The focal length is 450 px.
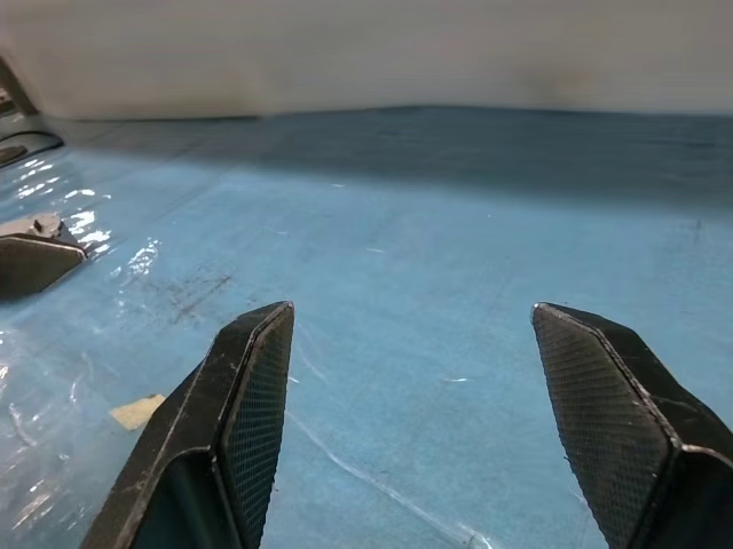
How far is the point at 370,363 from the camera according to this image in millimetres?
256

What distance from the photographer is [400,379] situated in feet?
0.80

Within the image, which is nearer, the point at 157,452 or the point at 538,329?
the point at 157,452

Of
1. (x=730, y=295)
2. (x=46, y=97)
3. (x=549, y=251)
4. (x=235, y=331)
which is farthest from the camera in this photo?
(x=46, y=97)

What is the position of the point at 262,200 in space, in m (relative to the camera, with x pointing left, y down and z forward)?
(0.097, -0.075, 0.452)

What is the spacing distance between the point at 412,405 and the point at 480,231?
6.19 inches

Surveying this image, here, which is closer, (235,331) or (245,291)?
(235,331)

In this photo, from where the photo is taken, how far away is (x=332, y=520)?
0.19m

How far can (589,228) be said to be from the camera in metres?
0.31

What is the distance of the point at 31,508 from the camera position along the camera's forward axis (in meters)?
0.23

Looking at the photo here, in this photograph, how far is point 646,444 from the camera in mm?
64

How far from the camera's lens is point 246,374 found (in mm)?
72

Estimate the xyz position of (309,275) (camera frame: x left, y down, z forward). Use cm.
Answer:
(3.7, -0.1, 33.5)

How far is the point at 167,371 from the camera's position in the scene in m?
0.28

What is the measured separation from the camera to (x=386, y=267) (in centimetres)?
32.4

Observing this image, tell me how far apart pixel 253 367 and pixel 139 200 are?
1.711 ft

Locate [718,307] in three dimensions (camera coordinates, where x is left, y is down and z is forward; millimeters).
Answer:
(-189, 16, 236)

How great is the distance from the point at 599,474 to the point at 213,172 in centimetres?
54.3

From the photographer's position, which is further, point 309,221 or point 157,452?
point 309,221

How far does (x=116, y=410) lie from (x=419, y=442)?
0.18 metres

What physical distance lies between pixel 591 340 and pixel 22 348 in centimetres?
39.4

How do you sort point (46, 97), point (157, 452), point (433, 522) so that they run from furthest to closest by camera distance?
point (46, 97)
point (433, 522)
point (157, 452)

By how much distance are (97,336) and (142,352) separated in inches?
2.07
